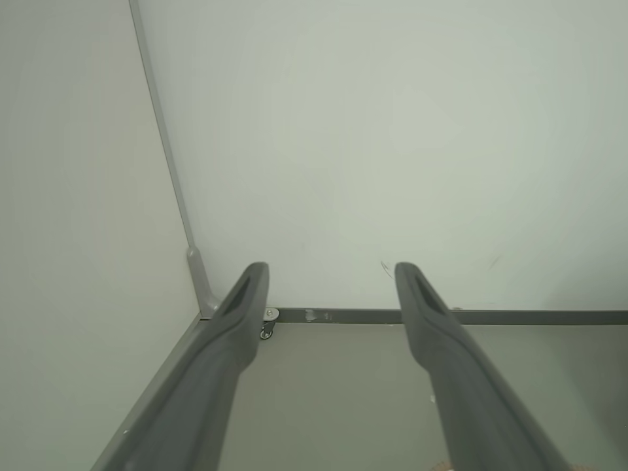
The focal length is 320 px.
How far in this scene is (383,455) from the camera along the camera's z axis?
559mm

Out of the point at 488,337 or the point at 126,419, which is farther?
the point at 488,337

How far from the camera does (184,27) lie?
0.619 metres

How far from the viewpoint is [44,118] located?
17.94 inches

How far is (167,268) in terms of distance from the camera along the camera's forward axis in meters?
0.734

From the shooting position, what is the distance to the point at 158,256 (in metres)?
0.703

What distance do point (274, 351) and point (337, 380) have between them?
185mm

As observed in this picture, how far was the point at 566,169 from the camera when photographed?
2.115 ft

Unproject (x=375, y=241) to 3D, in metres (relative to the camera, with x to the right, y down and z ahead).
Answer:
(0.152, 0.014, 0.777)

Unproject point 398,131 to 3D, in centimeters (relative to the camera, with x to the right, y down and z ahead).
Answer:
(17.5, -21.6, 65.5)

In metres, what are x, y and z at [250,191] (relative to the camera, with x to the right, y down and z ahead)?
(-0.143, -0.101, 0.751)

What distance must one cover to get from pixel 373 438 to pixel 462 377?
642 mm

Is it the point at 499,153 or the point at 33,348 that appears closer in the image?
the point at 33,348

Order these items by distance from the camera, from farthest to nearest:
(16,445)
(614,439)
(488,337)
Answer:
(488,337) > (614,439) > (16,445)

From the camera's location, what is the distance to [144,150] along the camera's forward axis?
657mm

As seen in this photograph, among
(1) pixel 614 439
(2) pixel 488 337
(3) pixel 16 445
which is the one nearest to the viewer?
(3) pixel 16 445

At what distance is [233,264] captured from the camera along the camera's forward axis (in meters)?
0.845

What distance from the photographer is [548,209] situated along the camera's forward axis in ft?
2.258

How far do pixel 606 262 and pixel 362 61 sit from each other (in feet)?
2.544

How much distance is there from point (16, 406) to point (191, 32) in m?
0.666

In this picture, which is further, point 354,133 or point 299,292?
point 299,292

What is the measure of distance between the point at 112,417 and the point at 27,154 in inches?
18.20

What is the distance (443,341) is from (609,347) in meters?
1.037
